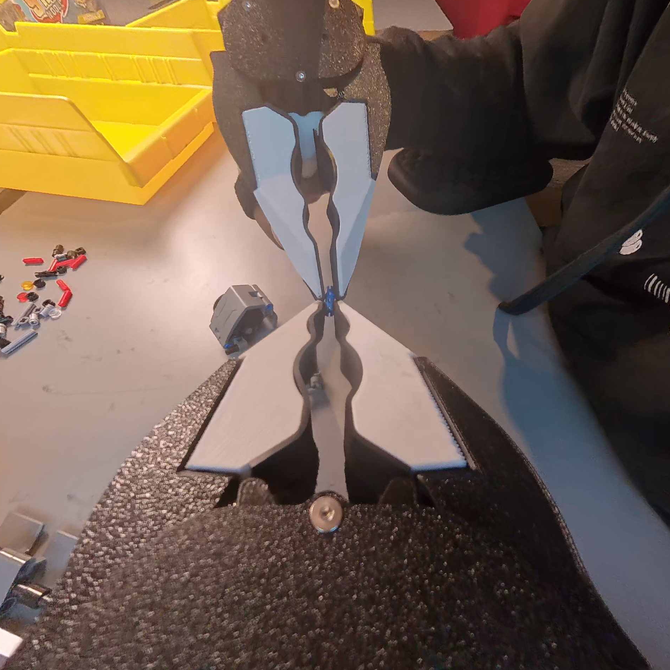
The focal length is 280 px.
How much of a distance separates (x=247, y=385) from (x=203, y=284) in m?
0.203

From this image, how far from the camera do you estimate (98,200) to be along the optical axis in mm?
327

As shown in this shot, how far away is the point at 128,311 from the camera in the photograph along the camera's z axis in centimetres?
24.0

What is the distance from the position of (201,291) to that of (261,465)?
8.83 inches

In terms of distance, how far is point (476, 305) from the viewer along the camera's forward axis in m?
0.240

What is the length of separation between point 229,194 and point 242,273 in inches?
5.31

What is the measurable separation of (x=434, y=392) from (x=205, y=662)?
7.0cm

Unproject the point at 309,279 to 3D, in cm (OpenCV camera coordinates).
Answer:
(-1.3, -3.0, 15.1)

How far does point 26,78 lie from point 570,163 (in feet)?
2.470

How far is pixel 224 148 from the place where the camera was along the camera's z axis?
392 millimetres

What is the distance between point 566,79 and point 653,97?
0.113m

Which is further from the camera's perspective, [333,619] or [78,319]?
[78,319]

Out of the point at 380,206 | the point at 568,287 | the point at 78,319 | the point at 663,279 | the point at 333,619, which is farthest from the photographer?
the point at 380,206

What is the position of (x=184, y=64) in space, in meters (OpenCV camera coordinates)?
(-0.191, -0.344, 0.358)

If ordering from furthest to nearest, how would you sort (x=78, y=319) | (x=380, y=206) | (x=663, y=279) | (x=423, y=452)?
(x=380, y=206) → (x=78, y=319) → (x=663, y=279) → (x=423, y=452)

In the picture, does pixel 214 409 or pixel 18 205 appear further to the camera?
pixel 18 205

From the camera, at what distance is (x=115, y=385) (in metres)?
0.204

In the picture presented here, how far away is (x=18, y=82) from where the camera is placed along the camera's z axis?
0.394m

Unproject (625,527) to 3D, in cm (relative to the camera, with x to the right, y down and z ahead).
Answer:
(15.8, 10.5, 15.6)

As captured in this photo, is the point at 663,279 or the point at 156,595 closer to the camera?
the point at 156,595

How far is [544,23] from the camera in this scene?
9.04 inches

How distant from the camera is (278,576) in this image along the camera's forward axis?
0.146 feet

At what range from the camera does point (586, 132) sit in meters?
0.253
